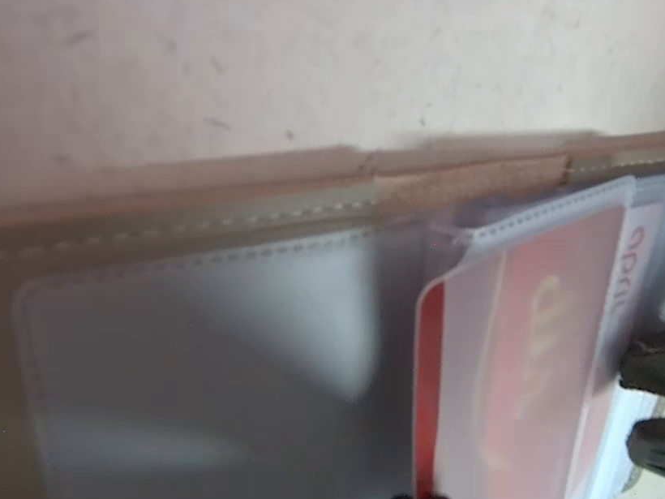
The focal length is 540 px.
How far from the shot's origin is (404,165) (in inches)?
3.30

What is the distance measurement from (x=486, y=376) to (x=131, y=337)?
2.44 inches

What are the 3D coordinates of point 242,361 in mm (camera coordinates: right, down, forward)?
(-13, 15, 86)

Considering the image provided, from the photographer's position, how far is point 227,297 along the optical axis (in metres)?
0.081

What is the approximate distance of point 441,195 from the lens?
0.089m

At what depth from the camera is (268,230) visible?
79 millimetres

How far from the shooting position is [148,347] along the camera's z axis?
7.9 cm

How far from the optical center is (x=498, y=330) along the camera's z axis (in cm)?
9.9

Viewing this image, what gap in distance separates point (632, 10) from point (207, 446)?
99 millimetres

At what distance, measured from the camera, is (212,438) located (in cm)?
8.9

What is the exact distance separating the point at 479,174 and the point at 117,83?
5.5 centimetres

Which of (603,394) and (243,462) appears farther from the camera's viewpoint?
(603,394)

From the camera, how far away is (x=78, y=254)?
0.233 ft

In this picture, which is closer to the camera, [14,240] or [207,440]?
[14,240]

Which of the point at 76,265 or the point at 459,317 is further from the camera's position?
the point at 459,317

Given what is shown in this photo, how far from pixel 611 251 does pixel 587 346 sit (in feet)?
0.072

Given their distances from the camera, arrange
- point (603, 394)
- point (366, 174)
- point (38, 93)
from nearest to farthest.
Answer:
point (38, 93), point (366, 174), point (603, 394)

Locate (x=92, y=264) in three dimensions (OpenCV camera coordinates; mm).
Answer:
(-28, 1, 72)

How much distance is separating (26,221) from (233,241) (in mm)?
23

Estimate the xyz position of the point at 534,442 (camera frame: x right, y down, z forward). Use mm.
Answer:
(46, 40, 119)

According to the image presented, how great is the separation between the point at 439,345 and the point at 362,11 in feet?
0.172

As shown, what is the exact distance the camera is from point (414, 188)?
3.40 inches

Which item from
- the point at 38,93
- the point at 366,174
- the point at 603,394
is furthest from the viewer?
the point at 603,394
